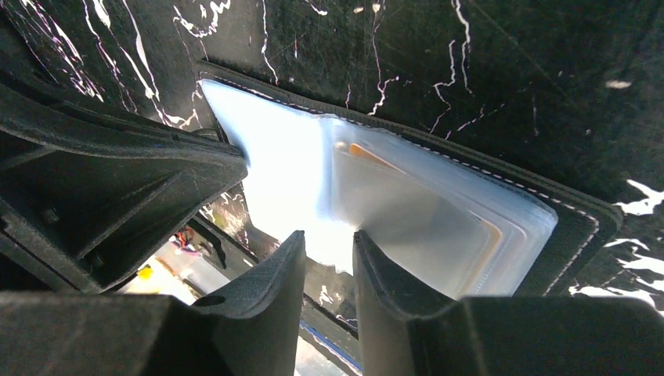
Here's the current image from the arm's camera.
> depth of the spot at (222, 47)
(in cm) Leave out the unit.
13.2
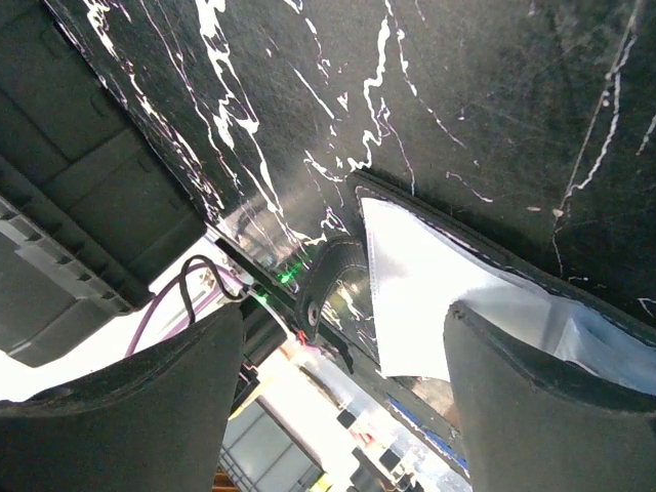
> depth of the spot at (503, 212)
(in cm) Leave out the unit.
10.1
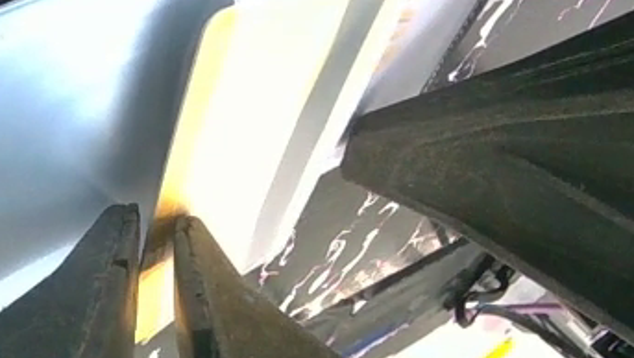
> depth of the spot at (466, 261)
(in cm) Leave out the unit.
49.6
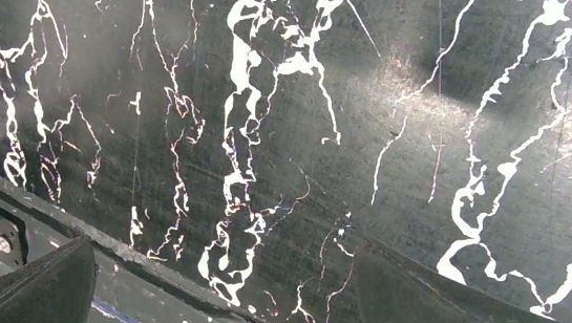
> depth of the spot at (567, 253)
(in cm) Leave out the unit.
23.0
